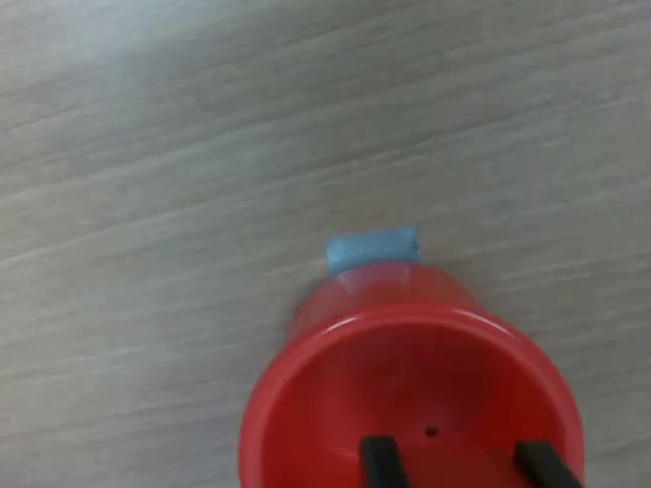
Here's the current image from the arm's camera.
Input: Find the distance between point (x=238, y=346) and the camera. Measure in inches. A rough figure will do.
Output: 11in.
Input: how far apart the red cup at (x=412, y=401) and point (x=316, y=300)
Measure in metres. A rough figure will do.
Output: Estimated: 0.06m.
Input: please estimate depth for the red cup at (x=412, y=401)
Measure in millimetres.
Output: About 273mm.
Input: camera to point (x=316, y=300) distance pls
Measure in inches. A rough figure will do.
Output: 10in, roughly.
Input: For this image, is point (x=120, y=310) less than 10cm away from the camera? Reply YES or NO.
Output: NO.
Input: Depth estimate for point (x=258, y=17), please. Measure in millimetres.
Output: 249mm, roughly.
